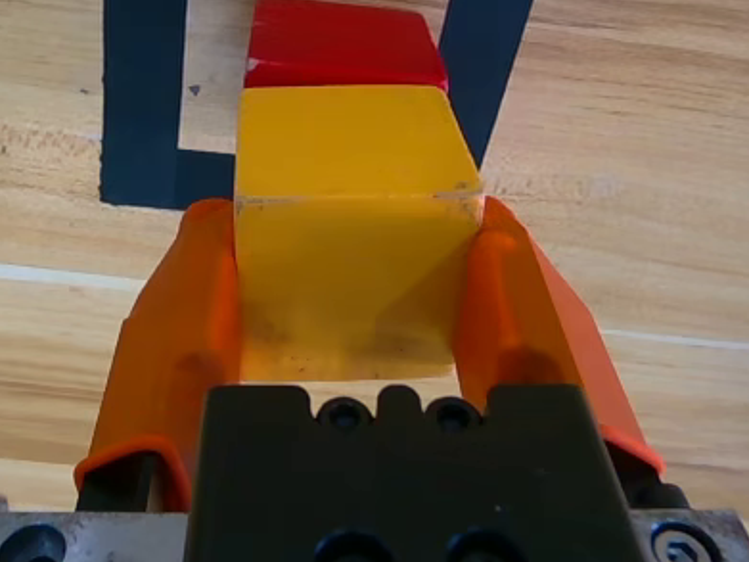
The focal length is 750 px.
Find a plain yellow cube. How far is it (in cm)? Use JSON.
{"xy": [359, 198], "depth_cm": 12.1}
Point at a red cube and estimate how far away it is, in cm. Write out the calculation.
Location: (307, 41)
Edges: (252, 41), (434, 45)
Apparent size = sqrt((434 - 252)^2 + (45 - 41)^2) = 182 px
Real size: about 4.0 cm
Depth = focal length * real size / apparent size = 750 * 4.0 / 182 = 16.5 cm
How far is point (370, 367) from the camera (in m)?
0.140
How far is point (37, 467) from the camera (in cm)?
27.3
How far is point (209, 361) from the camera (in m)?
0.103
